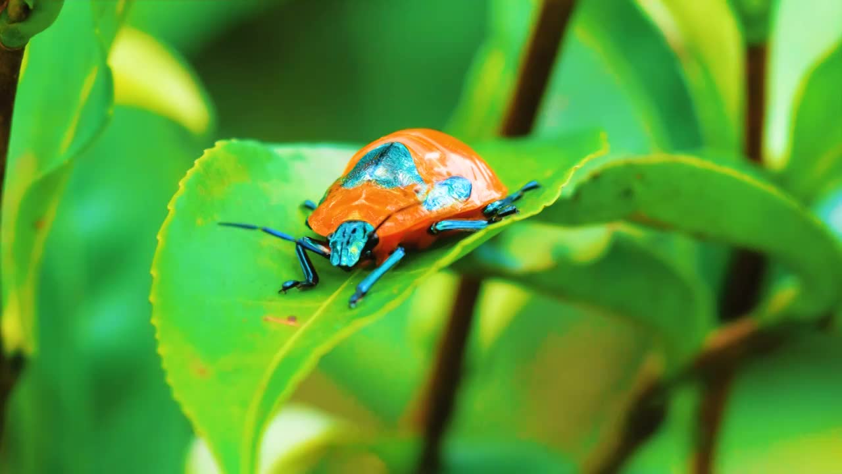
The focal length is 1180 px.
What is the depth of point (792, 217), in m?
0.07
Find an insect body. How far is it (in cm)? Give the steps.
Location: (397, 205)
Edge pixels: (221, 222), (534, 182)
Apparent size = √((534 − 221)² + (222 − 182)²) = 316 px
Real size ≈ 1.9 cm
Depth = focal length × real size / apparent size = 1180 × 1.9 / 316 = 7.1 cm
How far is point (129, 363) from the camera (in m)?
0.09
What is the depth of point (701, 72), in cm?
8.2
